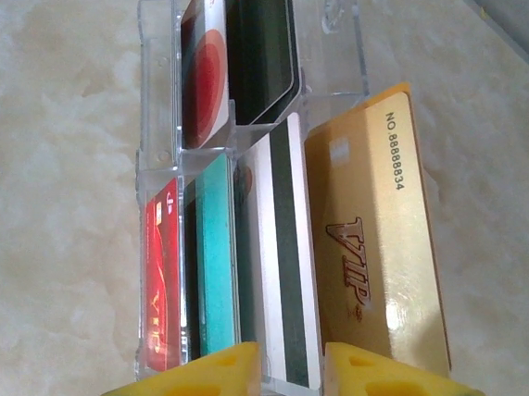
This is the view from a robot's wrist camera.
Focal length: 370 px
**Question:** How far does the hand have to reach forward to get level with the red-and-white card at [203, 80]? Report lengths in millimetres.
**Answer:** 108

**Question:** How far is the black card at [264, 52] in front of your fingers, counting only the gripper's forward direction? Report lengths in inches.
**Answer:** 3.2

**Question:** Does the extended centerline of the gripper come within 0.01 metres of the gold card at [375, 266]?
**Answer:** No

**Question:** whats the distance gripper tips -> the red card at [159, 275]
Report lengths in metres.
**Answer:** 0.093

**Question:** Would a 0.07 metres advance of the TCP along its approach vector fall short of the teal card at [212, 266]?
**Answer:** No

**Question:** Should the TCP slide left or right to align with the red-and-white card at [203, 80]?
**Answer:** left

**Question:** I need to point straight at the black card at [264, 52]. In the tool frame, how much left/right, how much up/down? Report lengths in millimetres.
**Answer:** left: 11, up: 71

